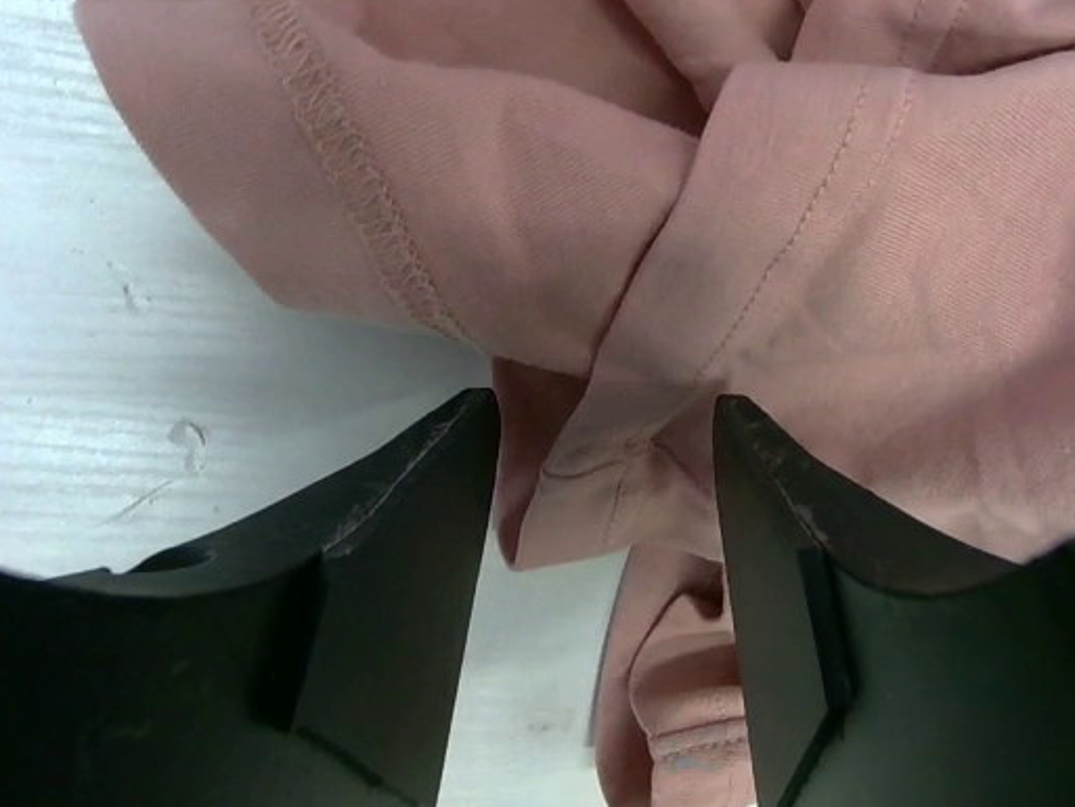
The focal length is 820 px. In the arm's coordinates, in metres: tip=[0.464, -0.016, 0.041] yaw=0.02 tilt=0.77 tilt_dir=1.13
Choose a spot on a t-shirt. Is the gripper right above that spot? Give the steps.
T-shirt: pixel (853, 221)
Spot straight below the gripper: (604, 410)
Offset right in the image ≈ 0.029 m
Offset up in the image ≈ 0.036 m
Image right, in the arm's axes = (cos(yaw), sin(yaw)) = (cos(0.02), sin(0.02)) = (1.000, 0.020)
Image up, in the arm's axes = (-sin(yaw), cos(yaw)) = (-0.020, 1.000)
Move = offset right · image right + offset up · image up = 0.029 · (1.000, 0.020) + 0.036 · (-0.020, 1.000) = (0.028, 0.037) m
Target = tip + move = (0.464, -0.016) + (0.028, 0.037) = (0.492, 0.021) m
Distance to move = √(0.028² + 0.037²) = 0.046 m
Lined up (within 0.02 m)? 0.046 ≥ 0.02, so no
